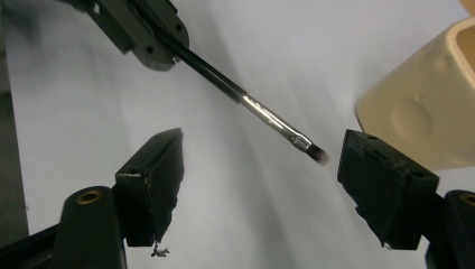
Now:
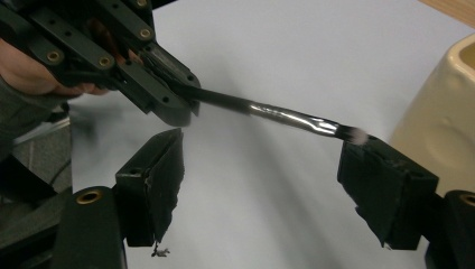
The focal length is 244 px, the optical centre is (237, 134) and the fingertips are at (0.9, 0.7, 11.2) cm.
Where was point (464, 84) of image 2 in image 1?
[450, 66]
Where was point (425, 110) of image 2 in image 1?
[403, 83]
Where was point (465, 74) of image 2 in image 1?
[454, 57]
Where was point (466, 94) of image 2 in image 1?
[448, 76]
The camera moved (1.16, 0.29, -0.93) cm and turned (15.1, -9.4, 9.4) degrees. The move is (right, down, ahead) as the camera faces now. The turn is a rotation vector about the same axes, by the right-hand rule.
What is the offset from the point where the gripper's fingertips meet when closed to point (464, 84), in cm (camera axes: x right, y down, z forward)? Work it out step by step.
In image 1: (450, 66)
Lens distortion: small
With the camera's turn undone = (450, 66) rotated by (-15.1, 9.4, -9.4) degrees = (504, 86)
Disparity in x = 504 - 464 = 40 px
Pixels from centre = 504 - 237 = 267 px
Depth = (focal length * move right - pixels from centre * move ahead) / disparity = (244 * 1.16 - 267 * (-0.93)) / 40 = (283.04 - (-248.31)) / 40 = 531.35 / 40 = 13.3 cm
Right of the camera = (x - centre x) * depth / focal length = (464 - 237) * 13.3 / 244 = 12.4 cm
Down from the camera = (y - centre y) * depth / focal length = (84 - 134) * 13.3 / 244 = -2.7 cm
Offset = (right, down, depth) - fingertips = (12.4, -2.7, 13.3) - (0.9, 0.7, 11.2) = (11.5, -3.4, 2.1) cm
Would the fingertips close on that exact spot? no
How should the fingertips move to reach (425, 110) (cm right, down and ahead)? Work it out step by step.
In image 1: (403, 83)
Lens distortion: small
With the camera's turn undone = (403, 83) rotated by (-15.1, 9.4, -9.4) degrees = (455, 113)
Disparity in x = 455 - 425 = 30 px
Pixels from centre = 455 - 237 = 218 px
Depth = (focal length * move right - pixels from centre * move ahead) / disparity = (244 * 1.16 - 218 * (-0.93)) / 30 = (283.04 - (-202.74)) / 30 = 485.78 / 30 = 16.2 cm
Right of the camera = (x - centre x) * depth / focal length = (425 - 237) * 16.2 / 244 = 12.5 cm
Down from the camera = (y - centre y) * depth / focal length = (110 - 134) * 16.2 / 244 = -1.6 cm
Offset = (right, down, depth) - fingertips = (12.5, -1.6, 16.2) - (0.9, 0.7, 11.2) = (11.6, -2.3, 5.0) cm
Would the fingertips close on that exact spot? no
